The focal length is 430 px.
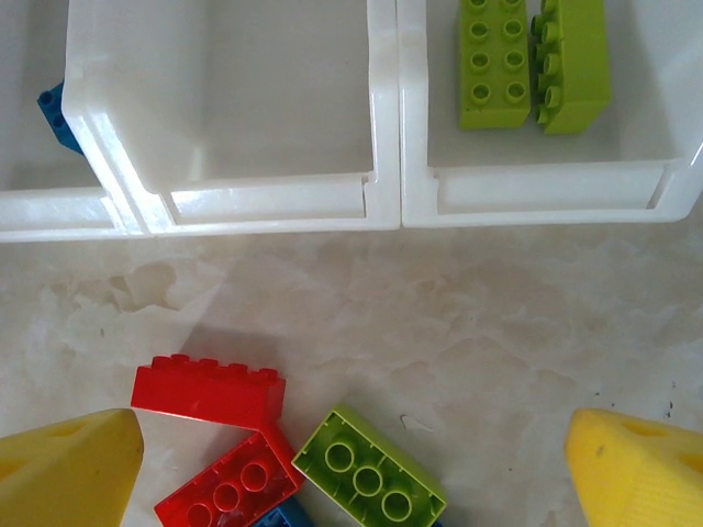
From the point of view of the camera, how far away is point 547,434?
203 millimetres

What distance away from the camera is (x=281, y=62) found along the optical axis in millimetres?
244

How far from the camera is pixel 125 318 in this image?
237 mm

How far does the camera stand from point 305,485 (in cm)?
21.3

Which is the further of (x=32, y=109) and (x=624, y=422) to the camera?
(x=32, y=109)

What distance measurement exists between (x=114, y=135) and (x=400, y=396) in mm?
173

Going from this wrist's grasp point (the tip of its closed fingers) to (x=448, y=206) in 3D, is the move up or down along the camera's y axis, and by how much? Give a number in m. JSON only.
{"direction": "up", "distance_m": 0.062}

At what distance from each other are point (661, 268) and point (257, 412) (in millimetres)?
202

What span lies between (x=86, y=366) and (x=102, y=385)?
0.049 ft

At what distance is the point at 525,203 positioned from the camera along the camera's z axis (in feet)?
0.601

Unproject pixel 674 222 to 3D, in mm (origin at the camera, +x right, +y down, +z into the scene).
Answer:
(158, -22, 209)

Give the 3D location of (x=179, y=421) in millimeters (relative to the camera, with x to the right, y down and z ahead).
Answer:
(-90, 80, 226)

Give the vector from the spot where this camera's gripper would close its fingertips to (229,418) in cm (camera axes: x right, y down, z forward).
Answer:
(-5.5, 3.2, 9.8)

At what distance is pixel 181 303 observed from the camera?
23.4 cm

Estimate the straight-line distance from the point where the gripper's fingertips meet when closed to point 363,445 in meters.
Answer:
0.115

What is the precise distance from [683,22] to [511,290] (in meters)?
0.124

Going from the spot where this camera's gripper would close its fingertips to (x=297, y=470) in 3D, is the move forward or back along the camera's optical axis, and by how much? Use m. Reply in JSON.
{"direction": "forward", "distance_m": 0.104}

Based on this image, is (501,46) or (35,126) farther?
(35,126)

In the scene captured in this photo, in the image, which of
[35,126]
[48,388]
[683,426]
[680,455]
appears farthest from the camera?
[35,126]

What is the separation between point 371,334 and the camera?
8.65 inches

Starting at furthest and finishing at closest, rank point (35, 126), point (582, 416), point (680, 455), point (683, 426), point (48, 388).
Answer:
point (35, 126), point (48, 388), point (683, 426), point (582, 416), point (680, 455)

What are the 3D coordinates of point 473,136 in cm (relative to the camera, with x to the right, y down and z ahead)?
(6.4, -6.9, 22.5)

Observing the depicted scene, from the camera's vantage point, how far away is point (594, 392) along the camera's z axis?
0.667ft

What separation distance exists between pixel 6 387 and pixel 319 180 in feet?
0.708

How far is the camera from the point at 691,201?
0.175 metres

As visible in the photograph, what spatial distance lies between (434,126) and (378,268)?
80 mm

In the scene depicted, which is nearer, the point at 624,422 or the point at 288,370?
the point at 624,422
